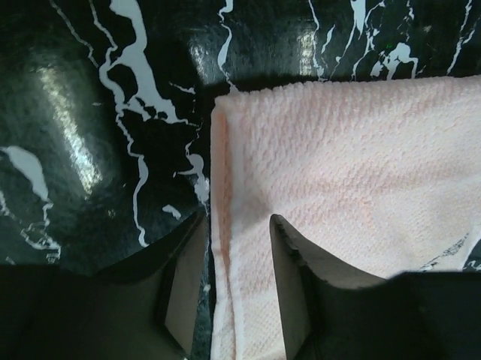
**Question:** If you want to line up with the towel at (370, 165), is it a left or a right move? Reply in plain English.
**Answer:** Aligning the TCP with the towel at (370, 165) requires a shift to the right.

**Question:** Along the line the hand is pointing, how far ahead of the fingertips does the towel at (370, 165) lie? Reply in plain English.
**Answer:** The along-axis distance from the fingertips to the towel at (370, 165) works out to 1.5in.

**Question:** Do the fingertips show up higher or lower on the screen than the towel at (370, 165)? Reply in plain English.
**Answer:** In the 2D image, the fingertips appear lower than the towel at (370, 165).

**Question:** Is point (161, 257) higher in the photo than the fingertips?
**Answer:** No.

